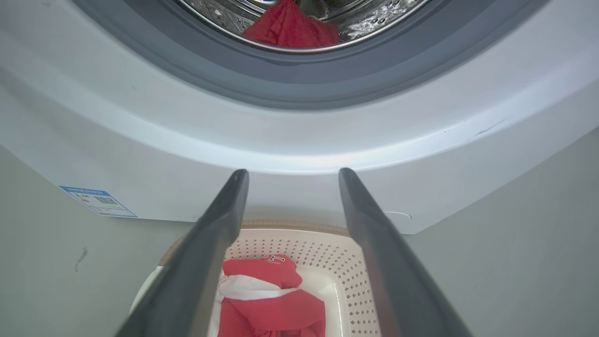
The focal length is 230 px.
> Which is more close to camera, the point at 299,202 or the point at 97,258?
The point at 299,202, I think.
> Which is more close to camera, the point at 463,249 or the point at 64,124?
The point at 64,124, I think.
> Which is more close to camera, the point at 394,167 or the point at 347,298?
The point at 394,167, I think.
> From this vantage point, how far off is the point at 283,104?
It's roughly 21.4 cm from the lens.
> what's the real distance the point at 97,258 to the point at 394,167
Best guess: 49.9 cm.
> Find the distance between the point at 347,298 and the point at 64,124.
44.7 cm or so.
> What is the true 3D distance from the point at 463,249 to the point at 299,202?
The distance is about 41.8 cm.
